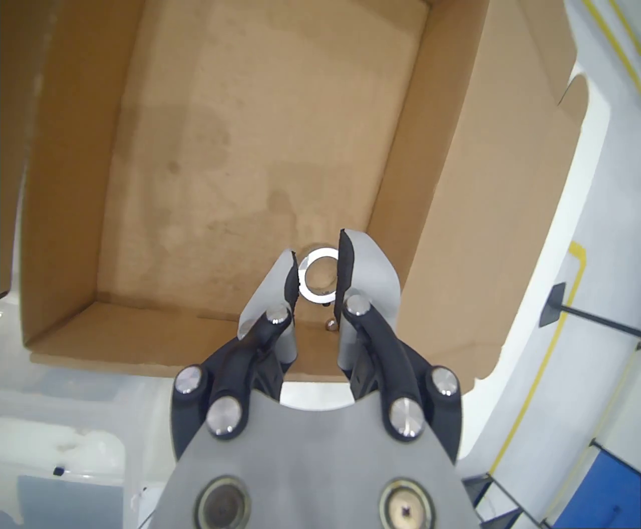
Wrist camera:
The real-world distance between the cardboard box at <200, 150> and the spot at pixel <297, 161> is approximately 71 mm.
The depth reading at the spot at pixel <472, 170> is 173 mm.
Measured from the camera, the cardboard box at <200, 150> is 168 mm away.
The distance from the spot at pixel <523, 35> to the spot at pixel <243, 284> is 301 mm.
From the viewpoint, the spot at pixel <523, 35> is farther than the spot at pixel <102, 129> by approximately 32 mm.
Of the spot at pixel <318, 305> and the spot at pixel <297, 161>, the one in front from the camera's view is the spot at pixel <297, 161>.
